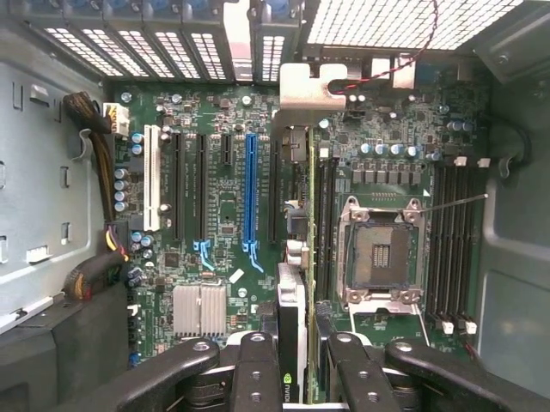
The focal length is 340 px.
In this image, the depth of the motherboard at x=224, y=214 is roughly 29.1 centimeters.
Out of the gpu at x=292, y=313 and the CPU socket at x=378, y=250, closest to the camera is the gpu.
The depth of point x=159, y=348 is 29.7 centimeters.
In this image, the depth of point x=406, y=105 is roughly 29.0 centimeters.
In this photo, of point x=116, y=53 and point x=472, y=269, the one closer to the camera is point x=116, y=53.
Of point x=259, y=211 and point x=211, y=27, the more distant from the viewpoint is point x=259, y=211.
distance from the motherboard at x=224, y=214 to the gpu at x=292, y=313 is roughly 17.0 centimeters
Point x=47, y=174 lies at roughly 20.9 centimeters from the camera.
